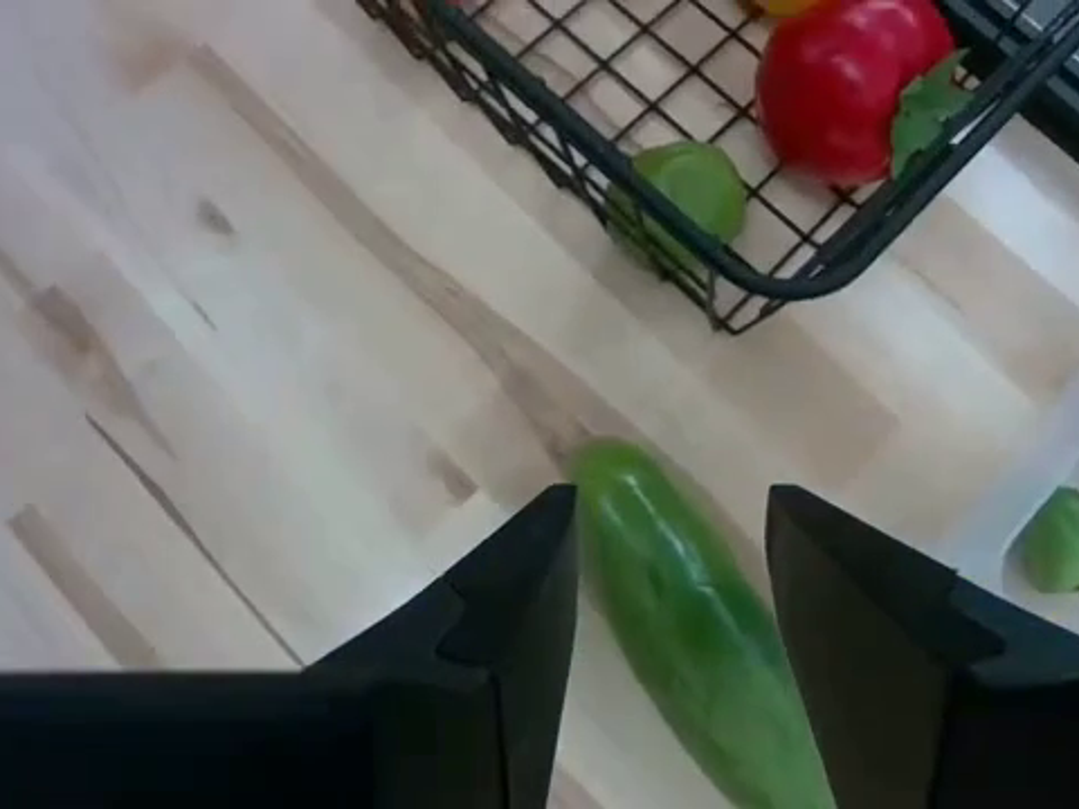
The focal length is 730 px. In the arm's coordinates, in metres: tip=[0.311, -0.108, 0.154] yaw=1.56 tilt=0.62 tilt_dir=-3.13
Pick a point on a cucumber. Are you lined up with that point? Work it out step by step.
Cucumber: pixel (682, 619)
Spot straight below the gripper: (660, 559)
Offset right in the image ~ 0.006 m
Offset up in the image ~ -0.018 m
Image right, in the arm's axes = (cos(yaw), sin(yaw)) = (cos(1.56), sin(1.56)) = (0.011, 1.000)
Image up, in the arm's axes = (-sin(yaw), cos(yaw)) = (-1.000, 0.011)
Move = offset right * image right + offset up * image up = 0.006 * (0.011, 1.000) + (-0.018) * (-1.000, 0.011) = (0.018, 0.006) m
Goal = tip + move = (0.311, -0.108) + (0.018, 0.006) = (0.329, -0.102) m
Length of the move = sqrt(0.018**2 + 0.006**2) = 0.019 m
Lined up (within 0.02 m)? 0.019 < 0.02, so yes
